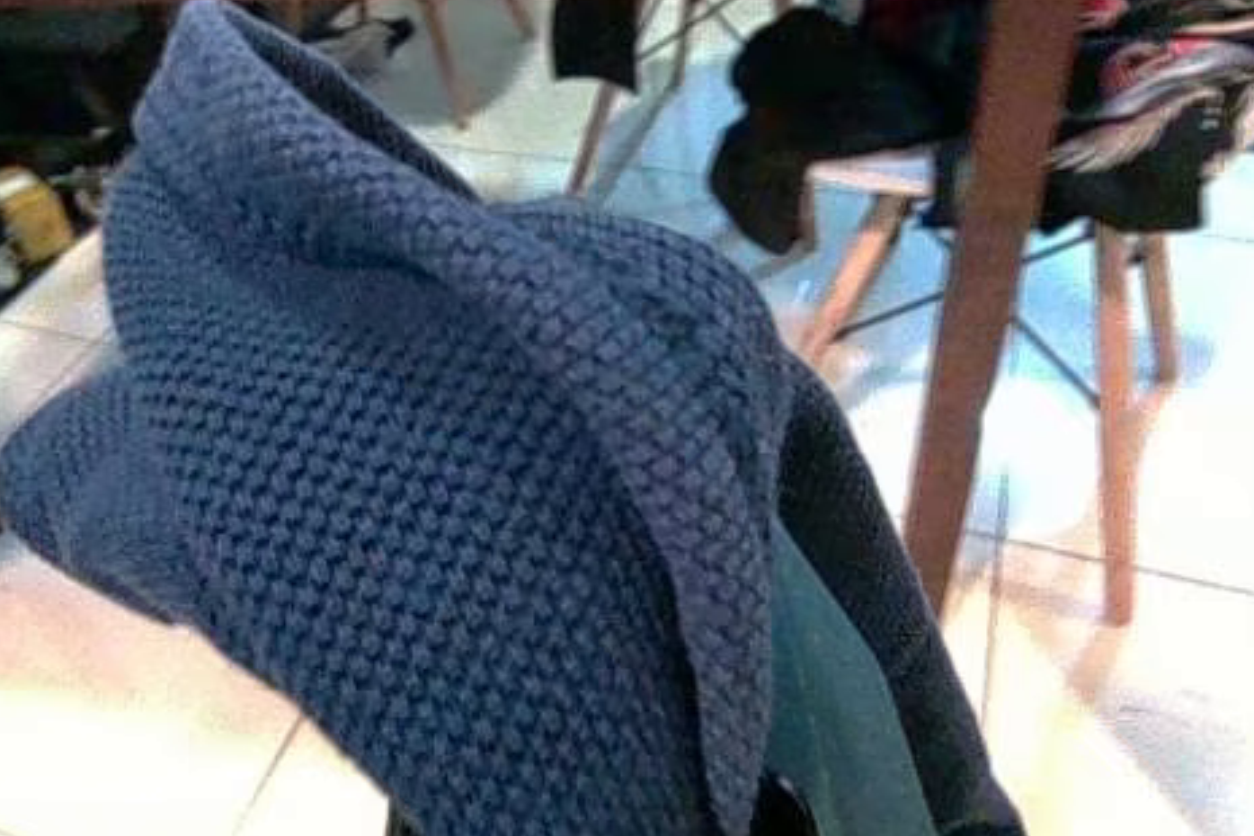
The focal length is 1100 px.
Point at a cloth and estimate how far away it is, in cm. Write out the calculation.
Pixel: (454, 462)
Edges: (345, 749), (734, 273)
Size in the image = sqrt((734 - 345)^2 + (749 - 273)^2) = 615 px
Physical size ≈ 3.7 cm
Distance from the camera = focal length * physical size / size in the image = 1100 * 3.7 / 615 = 6.6 cm
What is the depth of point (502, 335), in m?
0.06
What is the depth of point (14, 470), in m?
0.09
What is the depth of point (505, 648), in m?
0.06
